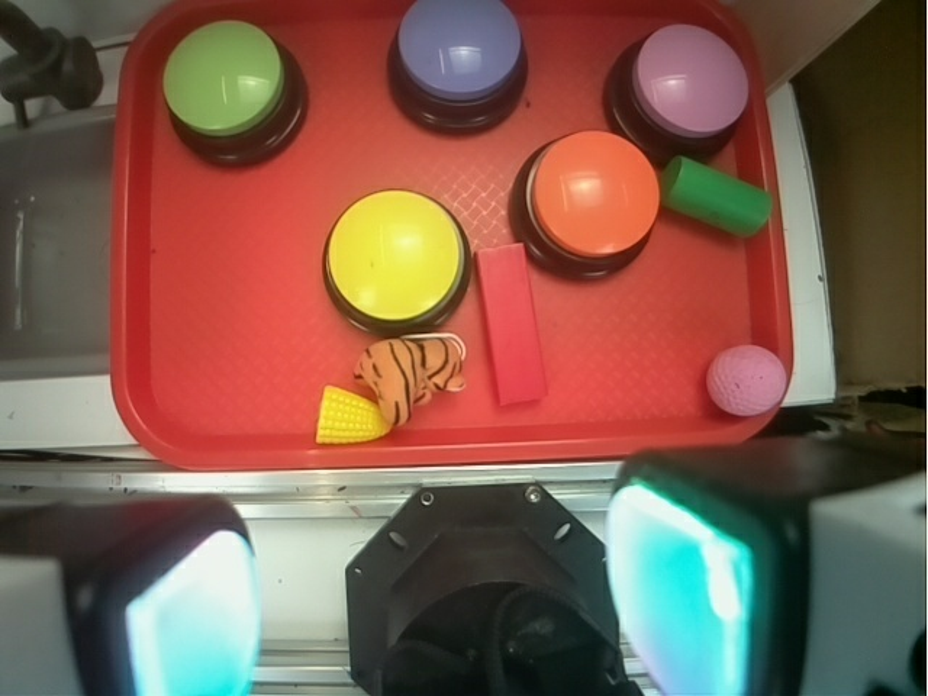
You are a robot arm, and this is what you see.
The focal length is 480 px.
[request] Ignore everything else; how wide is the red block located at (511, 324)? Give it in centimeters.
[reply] Just about 3.0 centimeters.
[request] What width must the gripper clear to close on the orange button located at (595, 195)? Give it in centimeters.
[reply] Around 7.4 centimeters, I'd say.
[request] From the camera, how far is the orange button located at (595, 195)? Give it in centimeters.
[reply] I'd estimate 26.1 centimeters.
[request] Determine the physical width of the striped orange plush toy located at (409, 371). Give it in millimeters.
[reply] Best guess: 37 millimeters.
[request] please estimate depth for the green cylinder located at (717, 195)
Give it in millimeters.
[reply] Somewhere near 273 millimeters.
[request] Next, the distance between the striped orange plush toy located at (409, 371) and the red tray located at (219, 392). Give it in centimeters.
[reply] That's roughly 12.2 centimeters.
